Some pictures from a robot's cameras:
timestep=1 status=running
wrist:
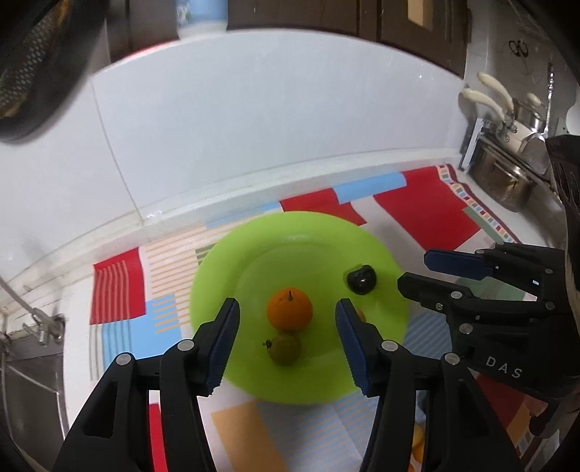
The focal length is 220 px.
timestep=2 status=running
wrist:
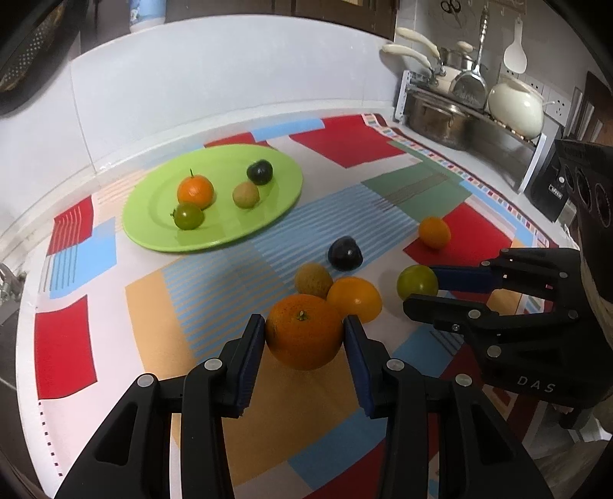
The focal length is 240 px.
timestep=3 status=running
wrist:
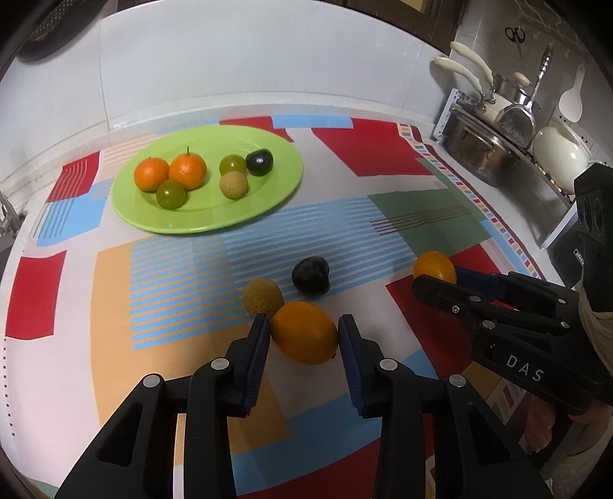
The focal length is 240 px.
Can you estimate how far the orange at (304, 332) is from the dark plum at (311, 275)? 2.1 inches
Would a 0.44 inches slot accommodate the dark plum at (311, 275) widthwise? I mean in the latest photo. No
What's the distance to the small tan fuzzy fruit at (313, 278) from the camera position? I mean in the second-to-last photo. 6.3 inches
